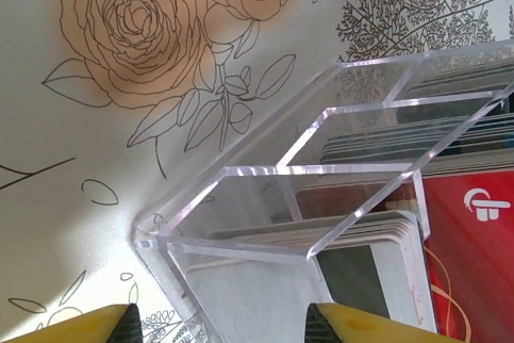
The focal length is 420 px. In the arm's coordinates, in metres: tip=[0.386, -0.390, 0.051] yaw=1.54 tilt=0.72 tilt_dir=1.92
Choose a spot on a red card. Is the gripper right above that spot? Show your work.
Red card: at (482, 244)
Going straight down, the gripper lands at: (155, 277)
Gap right in the picture ≈ 0.061 m
Gap up in the picture ≈ 0.011 m
Picture right, in the arm's axes = (cos(yaw), sin(yaw)) = (cos(1.54), sin(1.54)) = (0.031, 1.000)
Picture up, in the arm's axes = (-sin(yaw), cos(yaw)) = (-1.000, 0.031)
Move = gap right × picture right + gap up × picture up = 0.061 × (0.031, 1.000) + 0.011 × (-1.000, 0.031) = (-0.009, 0.061) m
Target = tip + move = (0.386, -0.390) + (-0.009, 0.061) = (0.377, -0.329) m
Distance to move = √((-0.009)² + 0.061²) = 0.062 m
Lined up (within 0.02 m)? 0.062 ≥ 0.02, so no
